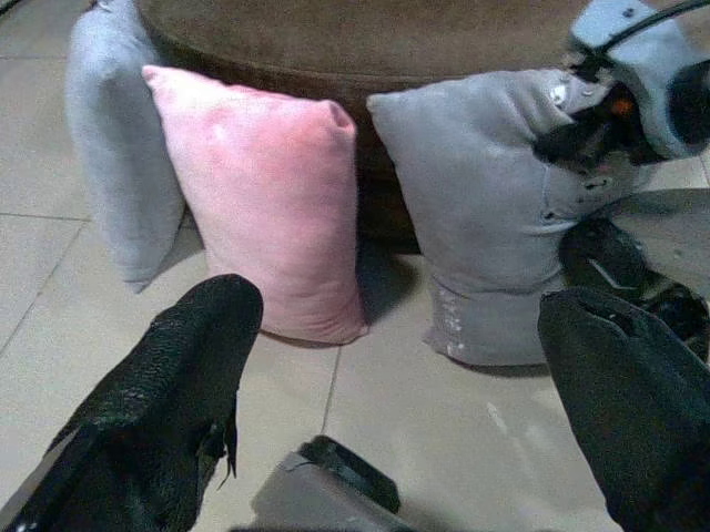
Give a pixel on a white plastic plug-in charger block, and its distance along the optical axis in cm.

I'd need a view that shows the white plastic plug-in charger block, and this one doesn't.

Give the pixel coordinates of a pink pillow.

[266, 200]

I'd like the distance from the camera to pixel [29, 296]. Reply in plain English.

77.2 cm from the camera.

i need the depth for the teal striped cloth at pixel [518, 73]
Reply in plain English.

I don't see any teal striped cloth in this image.

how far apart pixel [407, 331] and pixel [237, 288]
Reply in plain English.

Looks like 57.6 cm.

